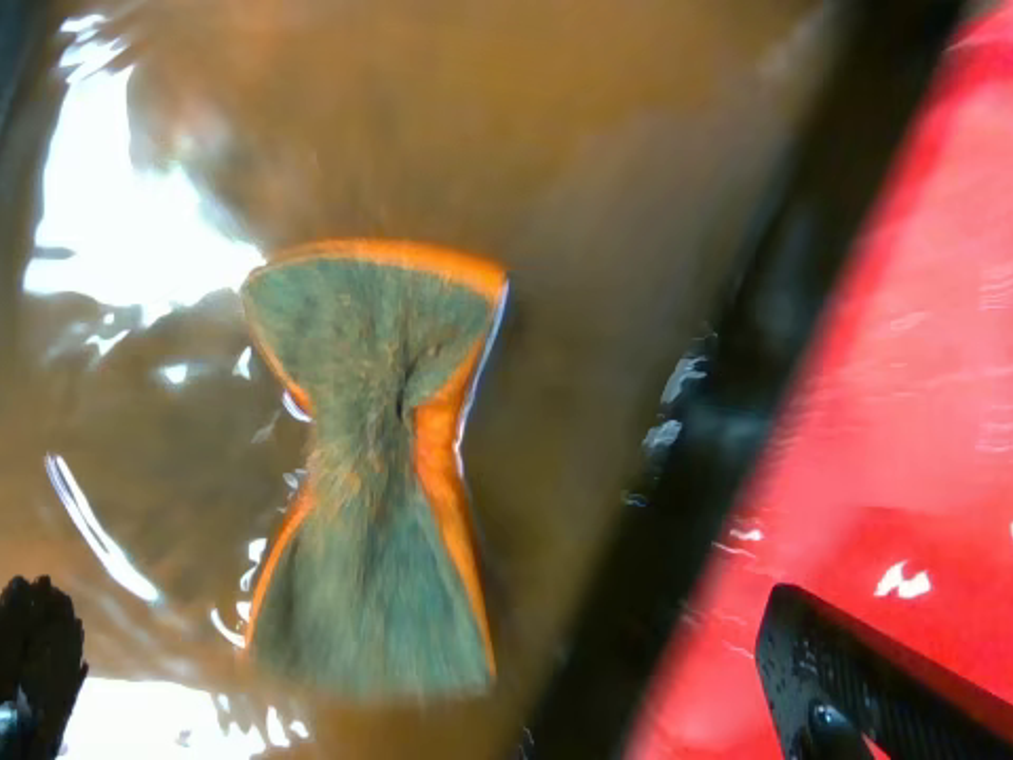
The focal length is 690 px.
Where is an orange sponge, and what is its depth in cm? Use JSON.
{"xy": [374, 486], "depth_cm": 13.4}
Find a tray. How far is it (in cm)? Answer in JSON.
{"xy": [946, 423], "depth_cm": 16.5}
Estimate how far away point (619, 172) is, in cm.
15.7
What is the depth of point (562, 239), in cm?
15.8
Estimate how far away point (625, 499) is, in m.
0.16
